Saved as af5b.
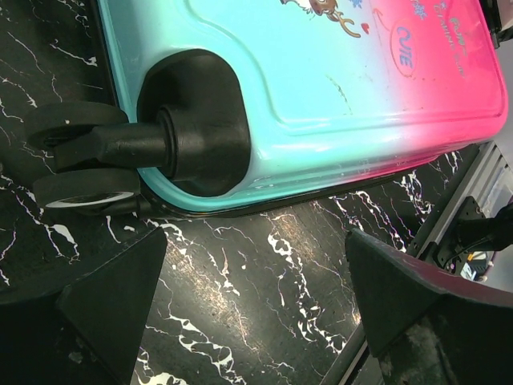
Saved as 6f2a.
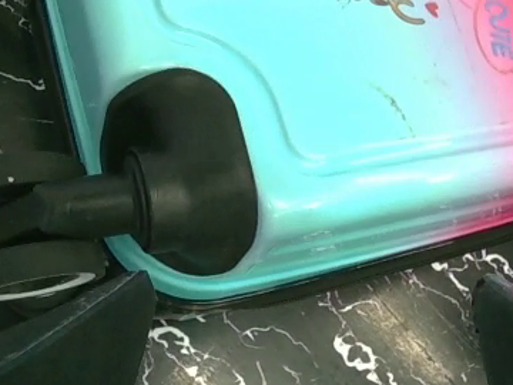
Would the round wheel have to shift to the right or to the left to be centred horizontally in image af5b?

right

